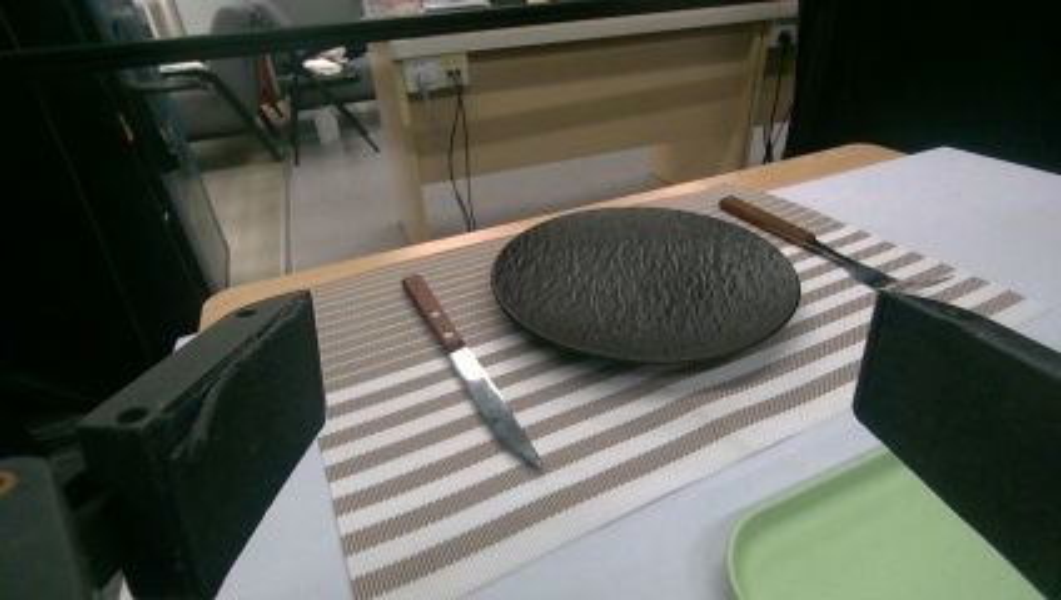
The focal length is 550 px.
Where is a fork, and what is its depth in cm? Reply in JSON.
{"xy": [812, 241], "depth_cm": 43.8}
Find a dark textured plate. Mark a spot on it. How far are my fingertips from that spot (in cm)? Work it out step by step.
Where the fingertips would meet: at (578, 309), depth ≈ 11.2 cm
Dark textured plate: at (644, 283), depth ≈ 39.2 cm
Ahead = object depth - fingertip depth = 39.2 - 11.2 = 28.0 cm
Right of the fingertips ≈ 7.2 cm
Down from the fingertips ≈ -1.4 cm
Straight-line distance = √(ahead² + right² + down²) = √(28.0² + 7.2² + (-1.4)²) = 28.9 cm
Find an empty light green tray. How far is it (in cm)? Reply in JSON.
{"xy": [877, 551], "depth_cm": 21.9}
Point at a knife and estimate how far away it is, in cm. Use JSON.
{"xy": [469, 371], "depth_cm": 32.4}
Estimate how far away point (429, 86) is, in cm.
147.1
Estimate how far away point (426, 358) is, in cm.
34.4
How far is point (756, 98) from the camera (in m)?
1.857
